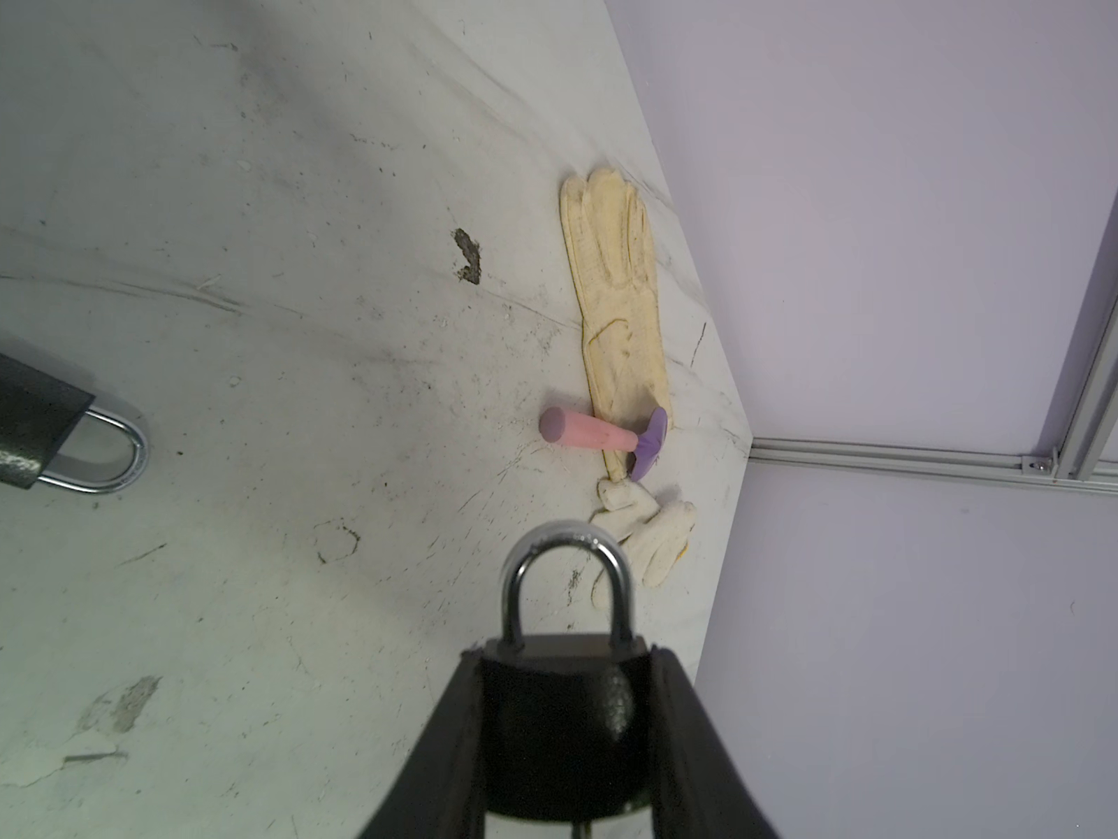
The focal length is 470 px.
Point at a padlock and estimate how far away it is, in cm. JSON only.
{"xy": [566, 686], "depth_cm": 8.4}
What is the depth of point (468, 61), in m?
0.288
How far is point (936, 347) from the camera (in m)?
0.558
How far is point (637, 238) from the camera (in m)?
0.434
